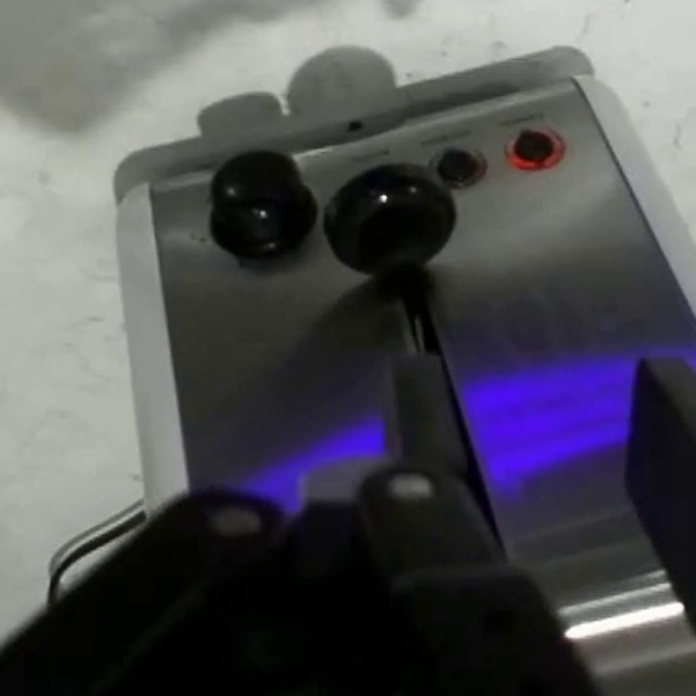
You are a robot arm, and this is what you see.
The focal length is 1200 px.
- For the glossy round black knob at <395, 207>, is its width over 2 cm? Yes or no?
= yes
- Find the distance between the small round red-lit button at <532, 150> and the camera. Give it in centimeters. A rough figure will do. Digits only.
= 34
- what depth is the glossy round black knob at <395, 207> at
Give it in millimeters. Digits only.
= 293
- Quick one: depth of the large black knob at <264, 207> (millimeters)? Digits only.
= 316
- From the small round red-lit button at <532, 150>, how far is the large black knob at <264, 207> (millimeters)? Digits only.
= 80
